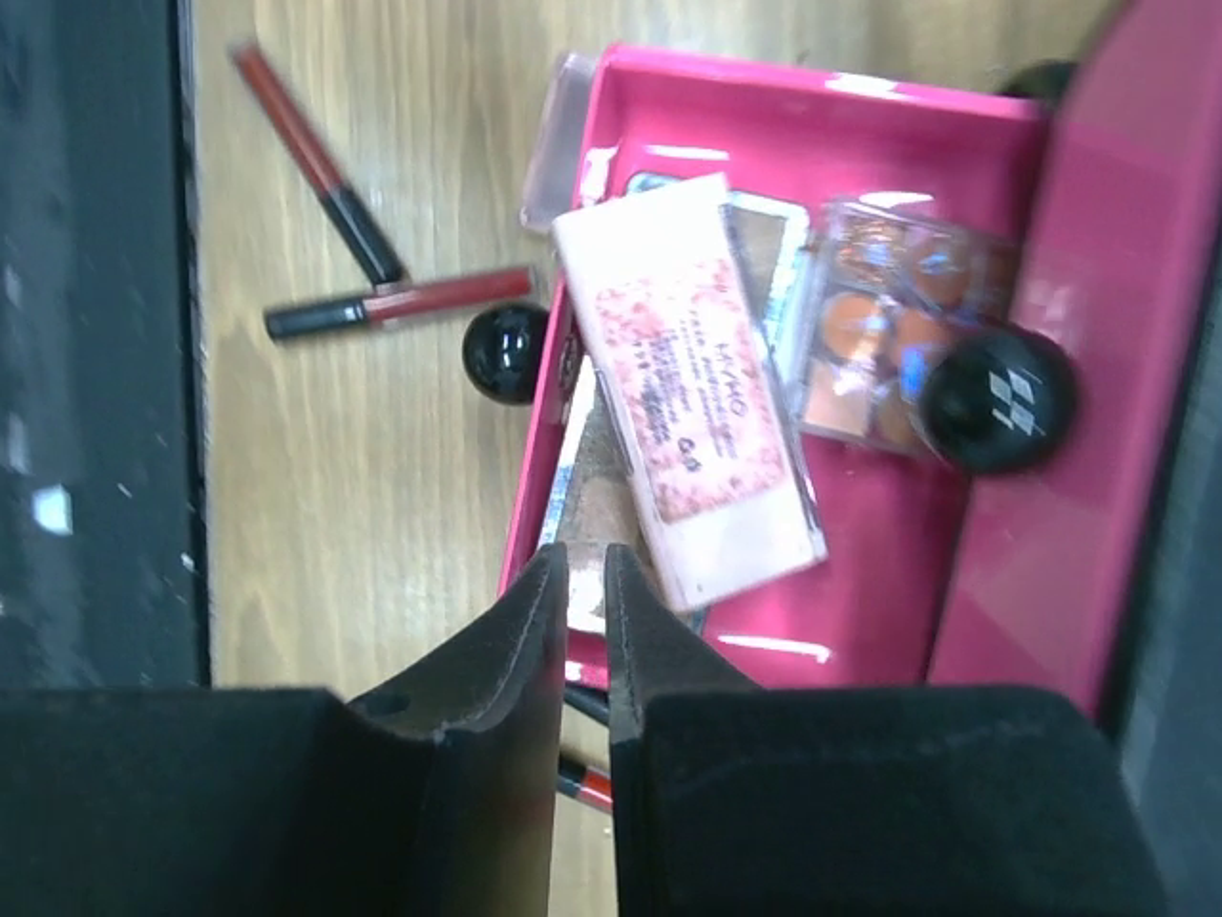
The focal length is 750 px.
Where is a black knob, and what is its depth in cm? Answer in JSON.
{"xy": [503, 342], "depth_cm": 20.8}
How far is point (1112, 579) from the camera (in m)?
0.121
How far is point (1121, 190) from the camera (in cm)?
14.0
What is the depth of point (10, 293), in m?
0.287
